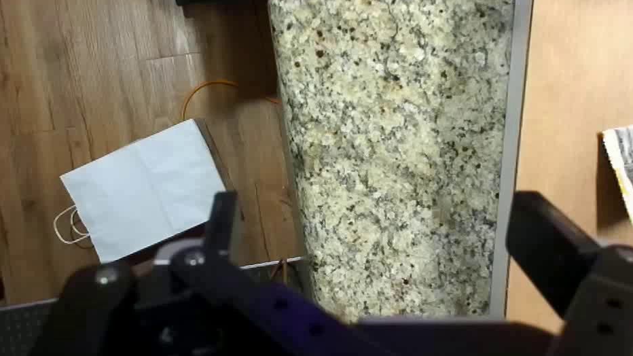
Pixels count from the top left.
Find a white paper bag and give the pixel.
146,189
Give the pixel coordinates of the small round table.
I can't tell, because I don't see any small round table.
